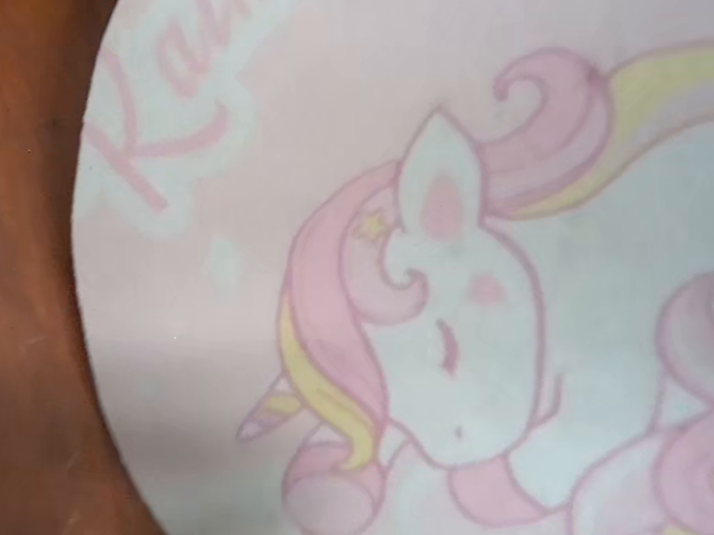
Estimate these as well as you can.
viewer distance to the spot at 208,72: 145 mm
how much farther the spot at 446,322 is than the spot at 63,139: 23 mm
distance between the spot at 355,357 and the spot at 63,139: 80 mm
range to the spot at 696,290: 161 mm
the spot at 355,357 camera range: 160 mm
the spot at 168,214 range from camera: 144 mm
